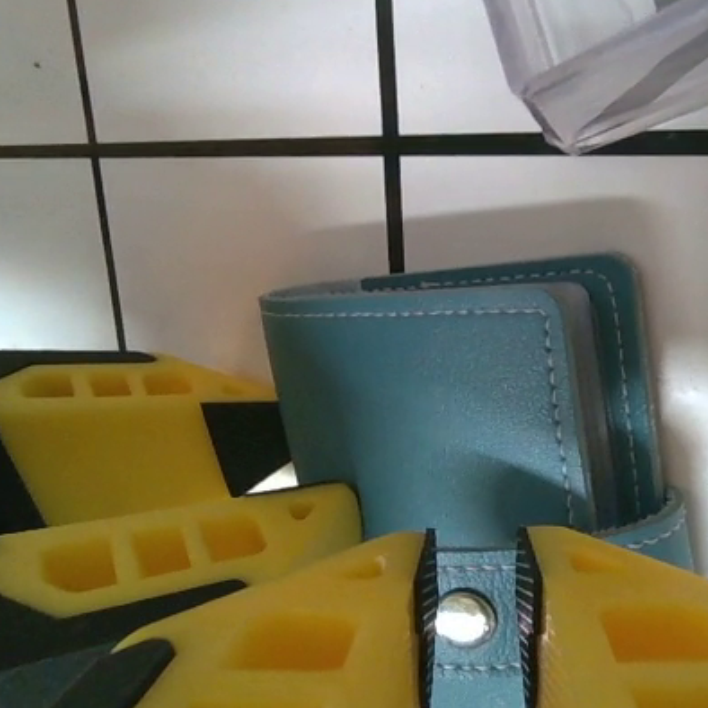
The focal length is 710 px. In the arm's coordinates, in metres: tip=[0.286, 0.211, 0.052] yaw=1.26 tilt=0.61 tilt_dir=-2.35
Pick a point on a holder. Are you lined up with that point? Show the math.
Holder: at (426, 405)
Going straight down, the gripper lands at: (555, 493)
Gap right in the picture ≈ -0.025 m
Gap up in the picture ≈ 0.010 m
Picture right, in the arm's axes = (cos(yaw), sin(yaw)) = (cos(1.26), sin(1.26)) = (0.306, 0.952)
Picture up, in the arm's axes = (-sin(yaw), cos(yaw)) = (-0.952, 0.306)
Move = gap right × picture right + gap up × picture up = -0.025 × (0.306, 0.952) + 0.010 × (-0.952, 0.306) = (-0.017, -0.021) m
Goal = tip + move = (0.286, 0.211) + (-0.017, -0.021) = (0.269, 0.190) m
Length of the move = √((-0.017)² + (-0.021)²) = 0.027 m
Lined up (within 0.02 m)? 0.027 ≥ 0.02, so no
